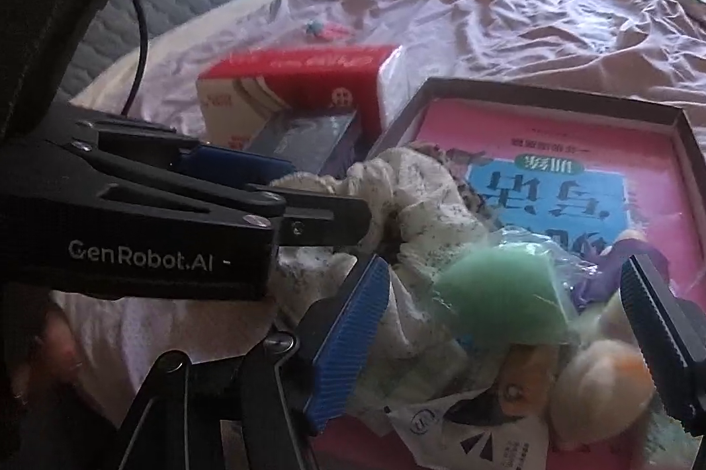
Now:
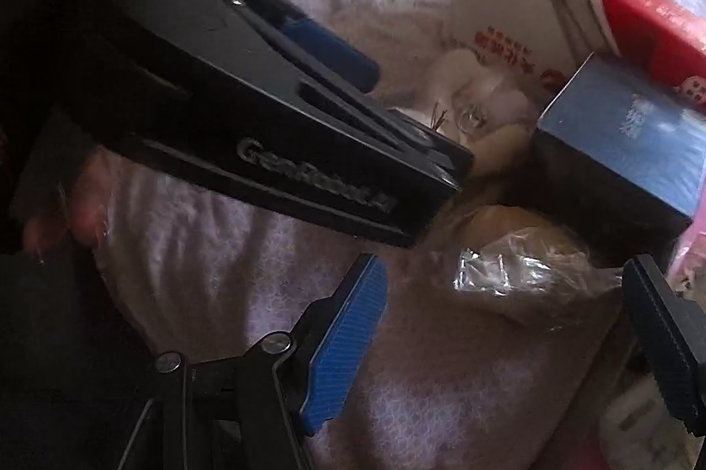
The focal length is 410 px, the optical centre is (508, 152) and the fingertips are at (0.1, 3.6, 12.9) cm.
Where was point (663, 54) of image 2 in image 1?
[313, 91]
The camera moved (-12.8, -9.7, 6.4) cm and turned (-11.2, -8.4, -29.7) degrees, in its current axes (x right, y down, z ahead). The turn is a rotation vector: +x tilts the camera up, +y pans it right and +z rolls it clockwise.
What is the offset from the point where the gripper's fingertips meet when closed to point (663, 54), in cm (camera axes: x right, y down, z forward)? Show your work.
Match in image 1: (313, 91)
Lens distortion: too large to triangulate
Depth ≈ 19.6 cm
Right of the camera ≈ 8.0 cm
Down from the camera ≈ -5.1 cm
Offset = (right, down, depth) - fingertips = (8.0, -5.1, 19.6) - (0.1, 3.6, 12.9) = (7.9, -8.7, 6.7) cm
Between the fingers? no
